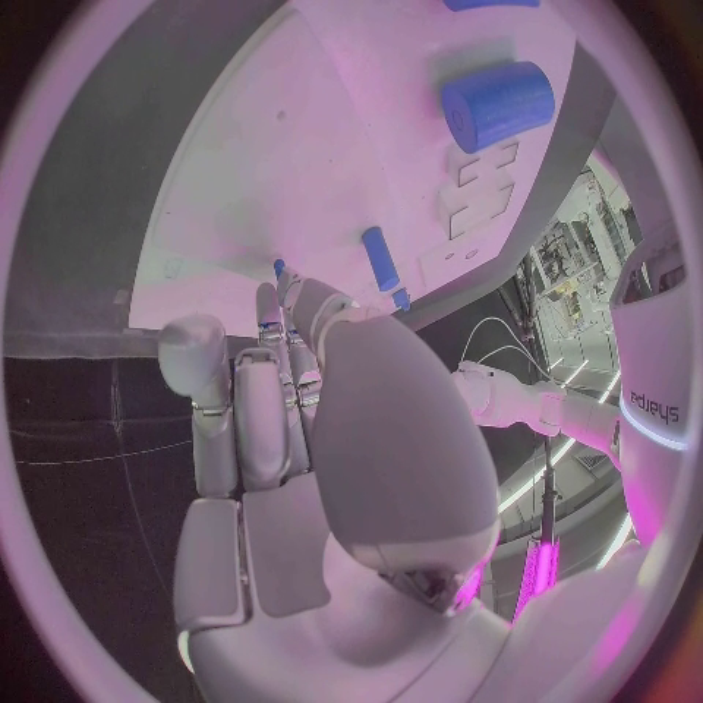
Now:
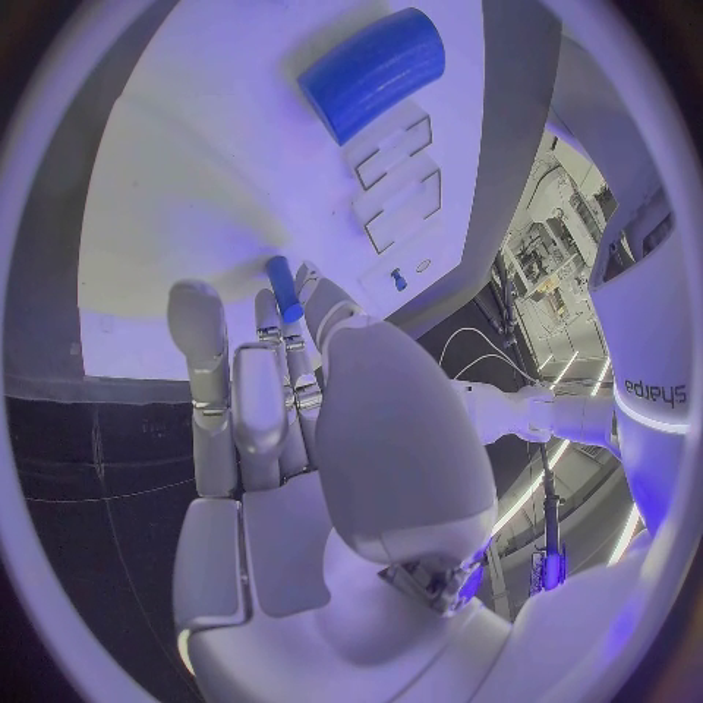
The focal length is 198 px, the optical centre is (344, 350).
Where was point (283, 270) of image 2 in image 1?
[378, 239]
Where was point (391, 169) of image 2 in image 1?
[482, 175]
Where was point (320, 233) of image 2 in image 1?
[407, 212]
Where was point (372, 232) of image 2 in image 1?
[452, 221]
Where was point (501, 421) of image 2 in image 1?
[516, 409]
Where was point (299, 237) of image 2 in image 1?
[390, 212]
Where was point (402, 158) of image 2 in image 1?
[490, 169]
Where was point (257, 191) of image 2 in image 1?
[375, 162]
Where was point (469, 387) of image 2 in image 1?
[491, 372]
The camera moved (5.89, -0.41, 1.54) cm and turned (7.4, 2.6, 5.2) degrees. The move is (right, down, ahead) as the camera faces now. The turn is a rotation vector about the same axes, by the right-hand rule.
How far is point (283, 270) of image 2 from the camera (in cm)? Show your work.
Same point in image 1: (378, 239)
Lens distortion: too large to triangulate
Depth ≈ 13.2 cm
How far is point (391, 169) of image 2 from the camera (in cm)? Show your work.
Same point in image 1: (482, 175)
Lens distortion: too large to triangulate
Depth ≈ 10.9 cm
